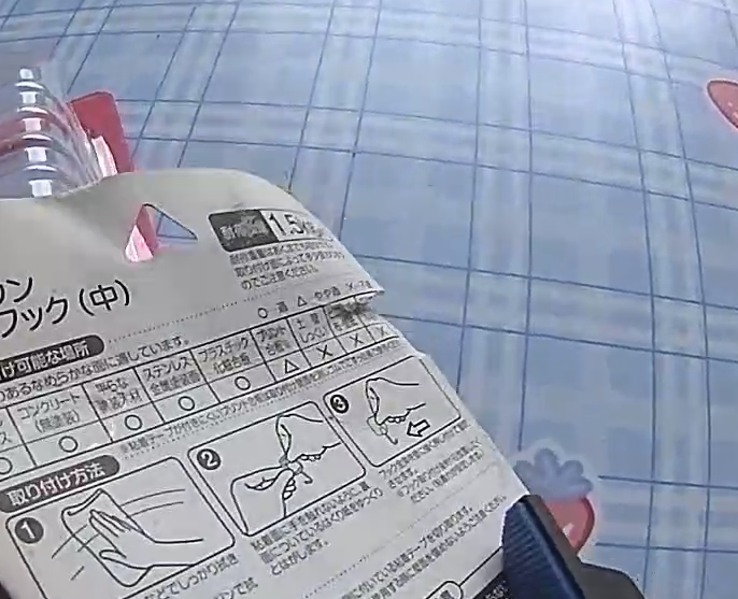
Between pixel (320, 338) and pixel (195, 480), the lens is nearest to pixel (195, 480).
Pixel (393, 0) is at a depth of 22.3 cm.
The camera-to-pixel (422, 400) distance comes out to 13.3 cm.
